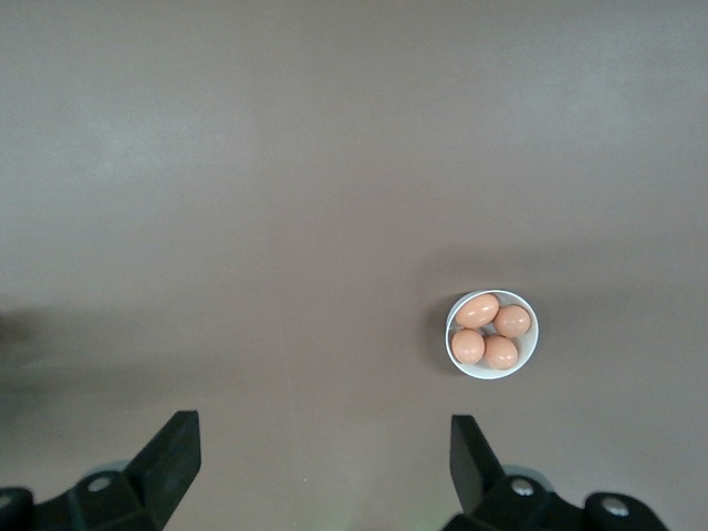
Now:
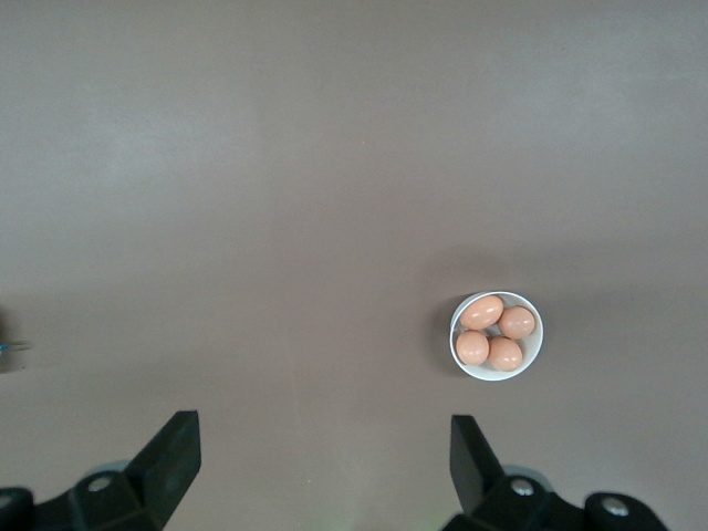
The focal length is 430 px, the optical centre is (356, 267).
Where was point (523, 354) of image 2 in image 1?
[519, 352]
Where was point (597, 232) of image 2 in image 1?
[593, 231]
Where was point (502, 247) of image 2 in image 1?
[498, 245]
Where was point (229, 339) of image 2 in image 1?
[224, 338]
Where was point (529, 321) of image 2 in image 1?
[524, 319]
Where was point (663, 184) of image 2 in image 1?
[657, 182]
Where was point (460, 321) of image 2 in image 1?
[456, 319]
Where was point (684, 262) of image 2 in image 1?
[678, 261]
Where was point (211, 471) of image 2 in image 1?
[211, 471]
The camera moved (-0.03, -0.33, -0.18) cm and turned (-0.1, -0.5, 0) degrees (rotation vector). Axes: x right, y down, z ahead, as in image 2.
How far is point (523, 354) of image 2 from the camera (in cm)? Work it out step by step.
In image 1: (519, 352)
Lens distortion: small
With the camera's turn undone = (519, 352) rotated by (0.1, 0.5, 0) degrees = (523, 352)
Shift in y = 352 - 354 = -2 px, too small to triangulate
Depth ≈ 55.3 cm
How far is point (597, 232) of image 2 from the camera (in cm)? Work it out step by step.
In image 1: (593, 231)
Lens distortion: small
With the camera's turn undone = (593, 231) rotated by (0.1, 0.5, 0) degrees = (598, 230)
Shift in y = 230 - 232 = -2 px, too small to triangulate
Depth ≈ 55.8 cm
